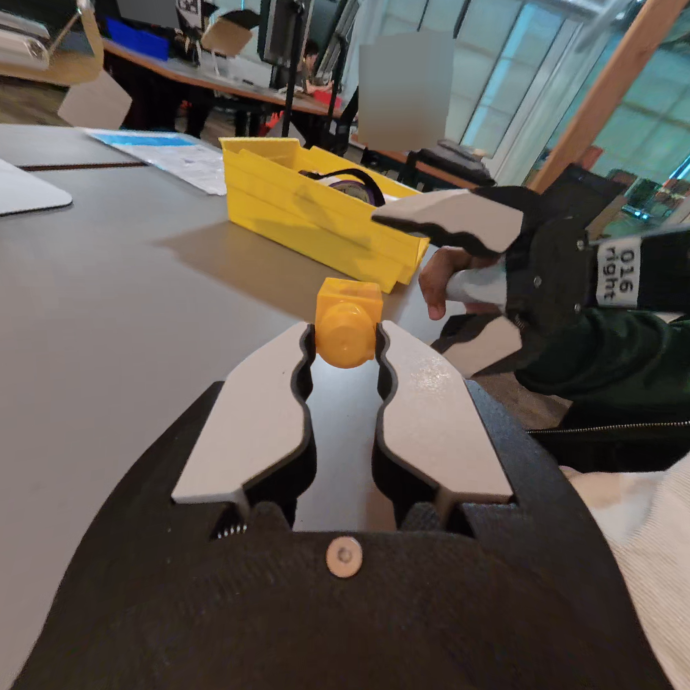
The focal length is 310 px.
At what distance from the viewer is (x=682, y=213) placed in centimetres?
272.2

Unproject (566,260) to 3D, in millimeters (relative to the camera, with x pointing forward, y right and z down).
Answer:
(192, 141, -53)

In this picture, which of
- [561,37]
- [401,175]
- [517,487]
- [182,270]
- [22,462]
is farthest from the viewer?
[561,37]

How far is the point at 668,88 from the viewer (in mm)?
3976

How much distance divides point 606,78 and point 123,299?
9.889 feet

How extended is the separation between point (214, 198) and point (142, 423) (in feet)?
1.427

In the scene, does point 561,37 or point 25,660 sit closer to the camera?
point 25,660

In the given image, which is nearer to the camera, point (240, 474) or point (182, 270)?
point (240, 474)

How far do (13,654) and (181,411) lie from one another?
119mm

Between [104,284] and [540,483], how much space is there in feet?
1.143

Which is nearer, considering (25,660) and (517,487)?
(517,487)

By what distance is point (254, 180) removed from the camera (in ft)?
1.313

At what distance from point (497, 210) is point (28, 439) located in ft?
0.960

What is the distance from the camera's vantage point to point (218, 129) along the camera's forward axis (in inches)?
162.73

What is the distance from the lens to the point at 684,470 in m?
0.215

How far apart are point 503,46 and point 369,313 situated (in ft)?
23.868

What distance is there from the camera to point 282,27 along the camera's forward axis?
0.997m

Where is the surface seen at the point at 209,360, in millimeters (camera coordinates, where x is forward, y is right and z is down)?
(251, -110, 13)

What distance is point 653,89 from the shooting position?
4.031m

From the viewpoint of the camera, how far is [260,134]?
3.283m

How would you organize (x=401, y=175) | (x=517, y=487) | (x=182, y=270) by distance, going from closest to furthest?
(x=517, y=487)
(x=182, y=270)
(x=401, y=175)

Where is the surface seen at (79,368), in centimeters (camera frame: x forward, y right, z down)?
(21.2, -18.1, 1.6)

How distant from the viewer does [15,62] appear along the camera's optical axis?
26.1 cm
